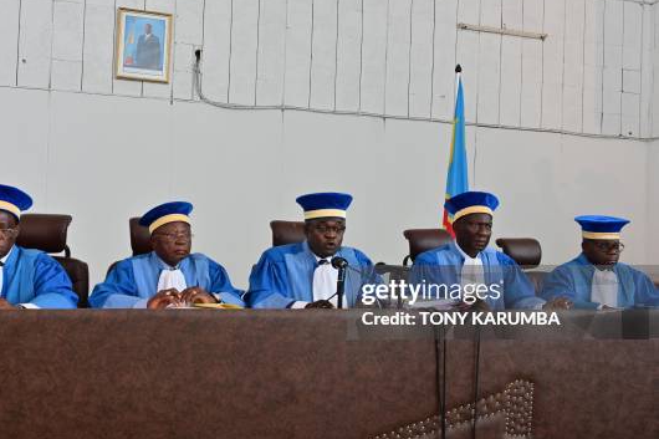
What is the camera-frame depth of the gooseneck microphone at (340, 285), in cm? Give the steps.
Opposite edges: (338, 256), (344, 307)
Real span across the view ≈ 13.9 cm
Apparent span = √((344 − 338)² + (307 − 256)²) = 51 px
Focal length ≈ 750 px
Depth = focal length × real span / apparent span = 750 × 13.9 / 51 = 204.4 cm
